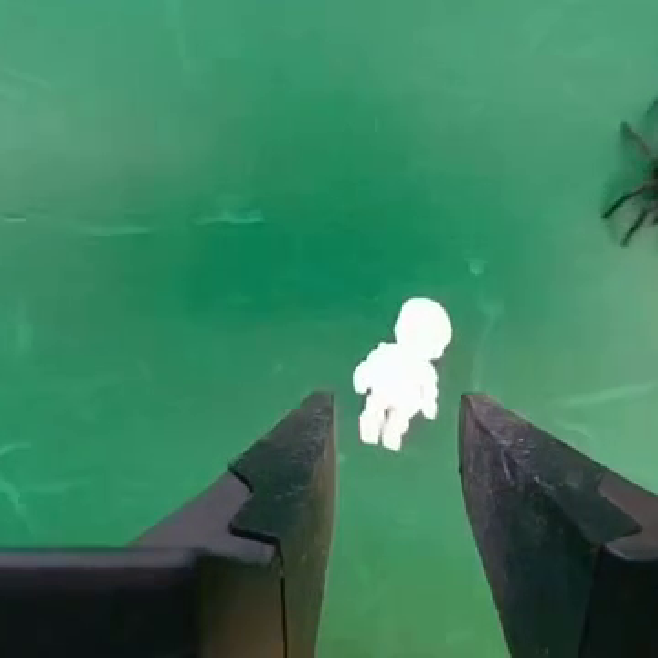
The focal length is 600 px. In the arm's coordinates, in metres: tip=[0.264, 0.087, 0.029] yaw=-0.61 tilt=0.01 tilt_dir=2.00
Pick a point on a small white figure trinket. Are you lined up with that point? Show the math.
Small white figure trinket: at (401, 388)
Going straight down, the gripper lands at: (397, 350)
Offset right in the image ≈ 0.001 m
Offset up in the image ≈ -0.010 m
Image right, in the arm's axes = (cos(yaw), sin(yaw)) = (cos(-0.61), sin(-0.61)) = (0.820, -0.573)
Image up, in the arm's axes = (-sin(yaw), cos(yaw)) = (0.573, 0.820)
Move = offset right × image right + offset up × image up = 0.001 × (0.820, -0.573) + (-0.010) × (0.573, 0.820) = (-0.005, -0.009) m
Target = tip + move = (0.264, 0.087) + (-0.005, -0.009) = (0.259, 0.078) m
Length of the move = √((-0.005)² + (-0.009)²) = 0.010 m
Lined up (within 0.02 m)? 0.010 < 0.02, so yes
